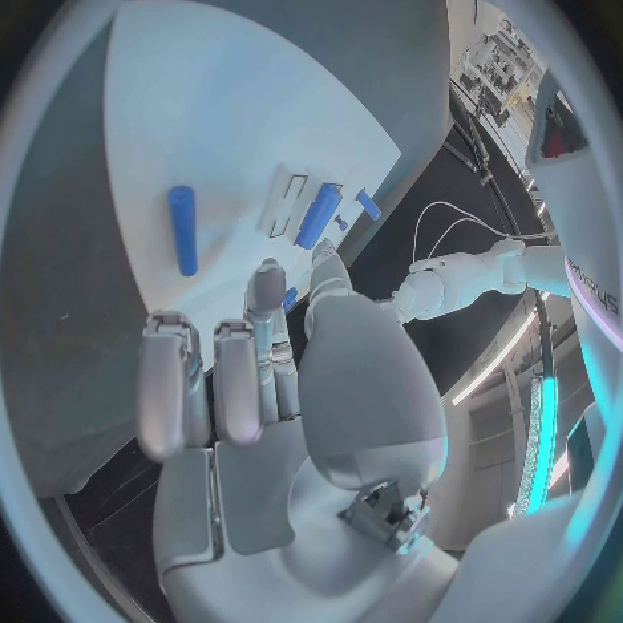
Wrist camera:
depth to the block seen at 318,214: 16 cm
more remote of the spot at 449,332 and the blue cylinder seen at 182,230: the spot at 449,332
the spot at 292,157 depth (from camera): 12 cm
camera range to the spot at 372,126: 15 cm
camera depth of the spot at 276,168: 12 cm
